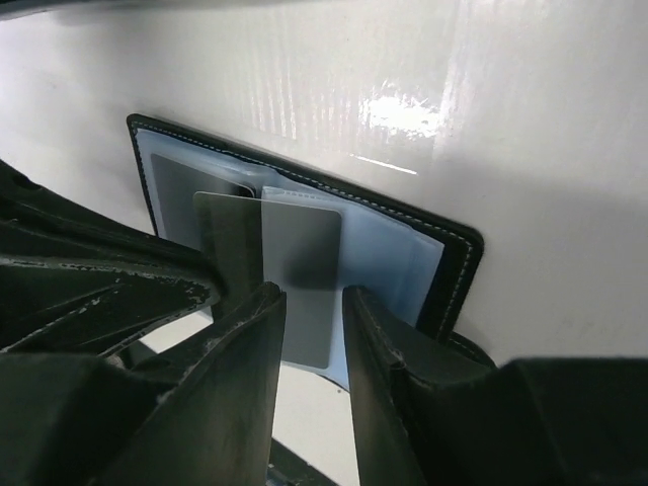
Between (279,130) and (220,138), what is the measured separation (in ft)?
0.11

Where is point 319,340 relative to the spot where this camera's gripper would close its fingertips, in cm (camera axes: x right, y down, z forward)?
(0.2, 2.6, 2.7)

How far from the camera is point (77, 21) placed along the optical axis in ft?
0.59

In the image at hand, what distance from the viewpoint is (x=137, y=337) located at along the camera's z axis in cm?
16.7

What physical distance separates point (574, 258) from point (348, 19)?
0.09 m

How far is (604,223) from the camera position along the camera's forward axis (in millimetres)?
96

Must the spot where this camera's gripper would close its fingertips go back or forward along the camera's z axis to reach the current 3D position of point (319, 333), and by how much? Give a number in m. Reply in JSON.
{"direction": "forward", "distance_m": 0.025}

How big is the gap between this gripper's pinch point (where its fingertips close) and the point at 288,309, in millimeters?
29

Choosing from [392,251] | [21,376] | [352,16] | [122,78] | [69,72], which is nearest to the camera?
[21,376]

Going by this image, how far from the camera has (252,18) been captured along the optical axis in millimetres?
126

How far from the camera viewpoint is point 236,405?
0.07 m

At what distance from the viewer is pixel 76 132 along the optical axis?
231 mm

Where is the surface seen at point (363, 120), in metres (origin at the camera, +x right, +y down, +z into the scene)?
(0.013, -0.036, 0.121)

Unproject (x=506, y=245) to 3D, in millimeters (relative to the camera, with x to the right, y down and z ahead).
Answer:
(53, 2, 113)

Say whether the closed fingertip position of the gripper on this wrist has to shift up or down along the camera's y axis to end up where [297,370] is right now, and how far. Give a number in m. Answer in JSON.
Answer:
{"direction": "down", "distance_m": 0.051}

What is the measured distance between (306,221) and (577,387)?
119 millimetres

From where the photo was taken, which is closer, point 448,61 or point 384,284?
point 448,61

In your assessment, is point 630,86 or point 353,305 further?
point 353,305

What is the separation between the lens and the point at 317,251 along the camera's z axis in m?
0.15

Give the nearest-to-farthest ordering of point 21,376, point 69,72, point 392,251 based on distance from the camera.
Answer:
point 21,376
point 392,251
point 69,72

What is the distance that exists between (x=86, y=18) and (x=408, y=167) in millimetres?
161

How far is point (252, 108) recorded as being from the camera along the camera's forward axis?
144 millimetres

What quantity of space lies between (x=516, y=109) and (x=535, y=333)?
0.07m

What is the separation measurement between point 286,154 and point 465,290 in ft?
0.26

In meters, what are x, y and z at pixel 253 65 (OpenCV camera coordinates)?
(-0.023, -0.059, 0.134)

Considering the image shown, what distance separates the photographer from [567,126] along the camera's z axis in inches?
3.59

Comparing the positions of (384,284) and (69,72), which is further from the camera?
(69,72)
